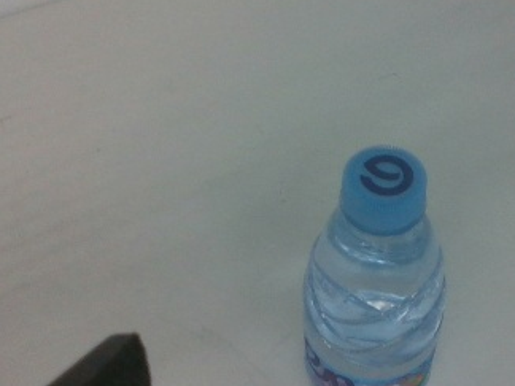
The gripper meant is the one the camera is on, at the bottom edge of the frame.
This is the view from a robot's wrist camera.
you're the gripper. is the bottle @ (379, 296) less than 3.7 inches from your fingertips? No.
